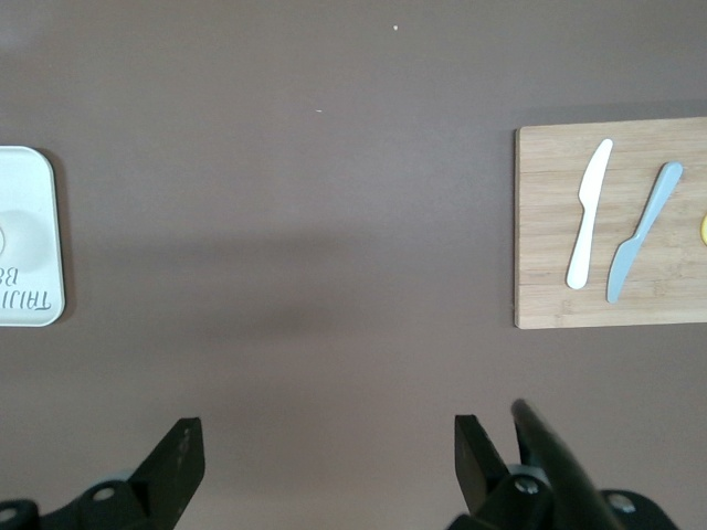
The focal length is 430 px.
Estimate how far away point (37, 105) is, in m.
0.503
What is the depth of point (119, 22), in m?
0.488
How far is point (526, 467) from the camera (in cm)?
12.1
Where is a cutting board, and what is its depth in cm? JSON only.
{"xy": [664, 292], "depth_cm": 51.2}
